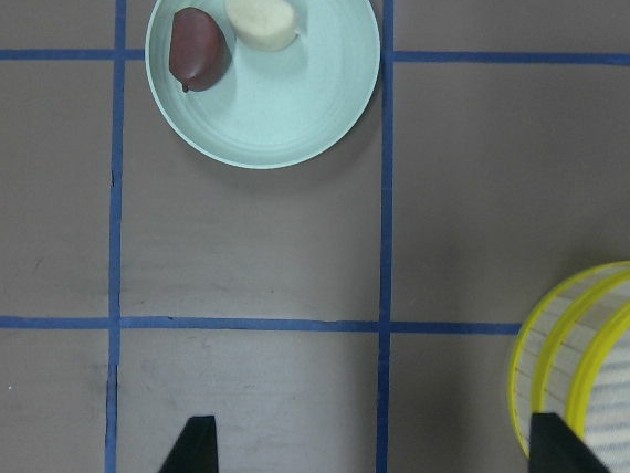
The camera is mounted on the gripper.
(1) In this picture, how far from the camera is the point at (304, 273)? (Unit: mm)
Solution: 455 millimetres
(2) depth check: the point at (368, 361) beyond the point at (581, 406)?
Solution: yes
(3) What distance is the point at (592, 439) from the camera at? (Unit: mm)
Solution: 352 millimetres
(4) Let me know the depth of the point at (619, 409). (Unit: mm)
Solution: 354 millimetres
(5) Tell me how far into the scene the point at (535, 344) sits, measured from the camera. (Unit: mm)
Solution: 410 millimetres
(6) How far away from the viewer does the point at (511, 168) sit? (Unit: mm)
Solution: 448 millimetres
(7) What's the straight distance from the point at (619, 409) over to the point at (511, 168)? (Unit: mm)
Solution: 210 millimetres
